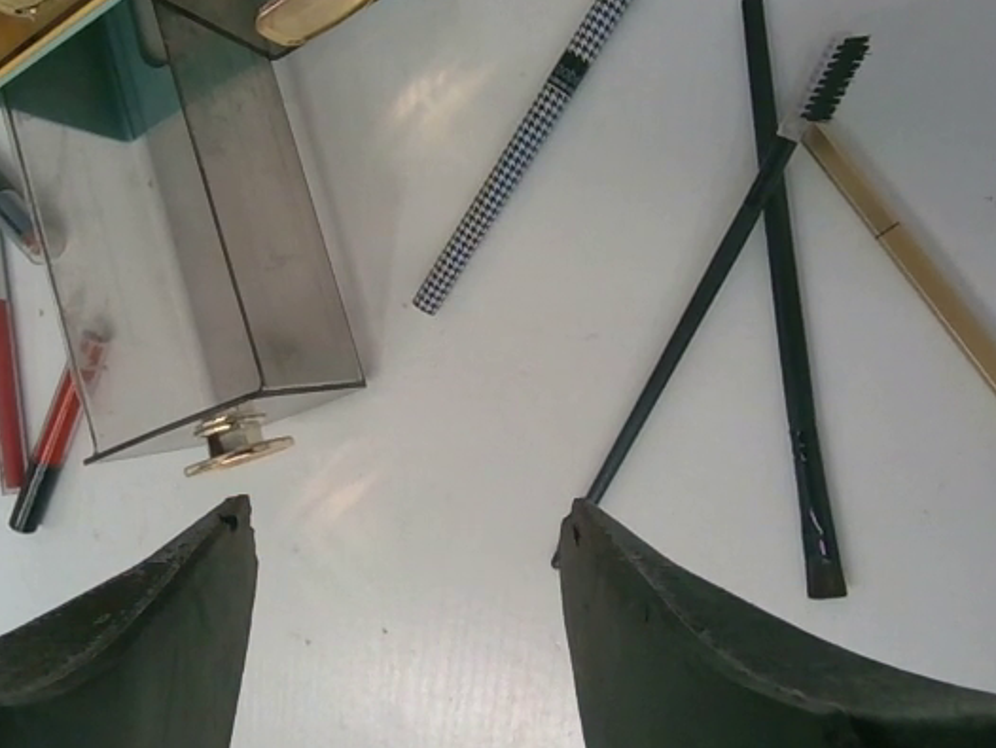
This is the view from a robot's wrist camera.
Q1. What forward advance puts the fingertips level with the black brush located at (847, 53)?
A1. 12.7 cm

Q2. The houndstooth pencil, left or right of the fingertips, and how much?
A2. right: 4.8 cm

Q3. Is the black brush located at (847, 53) right of the gripper or left of it?
A3. right

Q4. How far forward until the jaws are level with the houndstooth pencil?
A4. 16.1 cm

